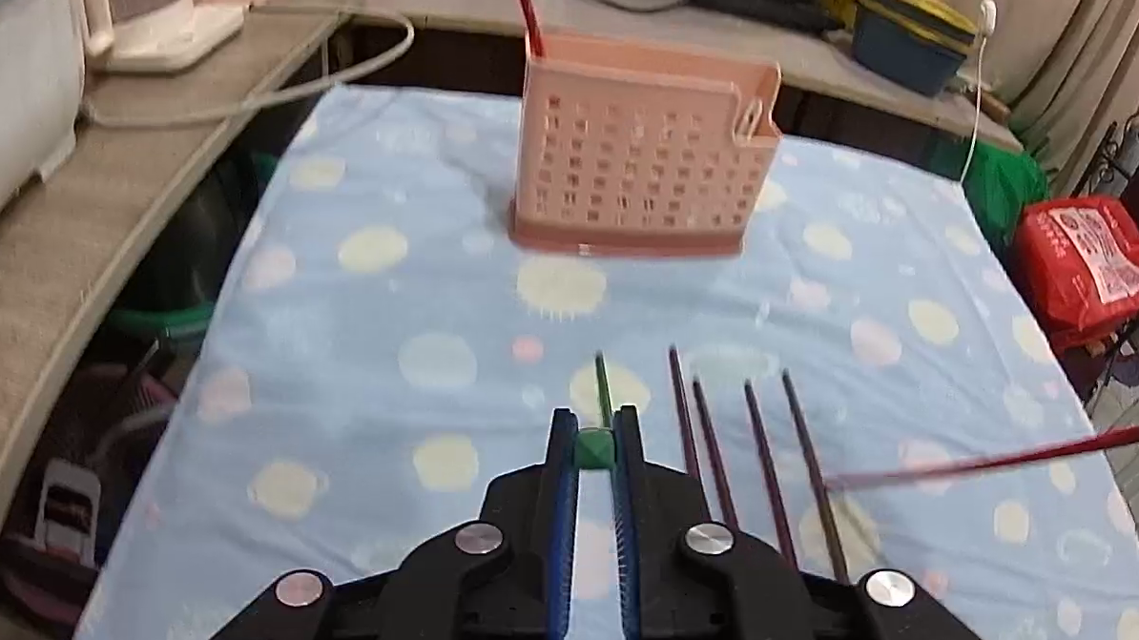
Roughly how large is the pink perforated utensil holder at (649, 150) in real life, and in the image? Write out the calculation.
True size ≈ 15.7 cm
Edges: (637, 255), (657, 45)
Apparent size = sqrt((657 - 637)^2 + (255 - 45)^2) = 211 px
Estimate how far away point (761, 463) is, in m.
0.324
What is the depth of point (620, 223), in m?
0.425
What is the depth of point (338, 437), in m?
0.292
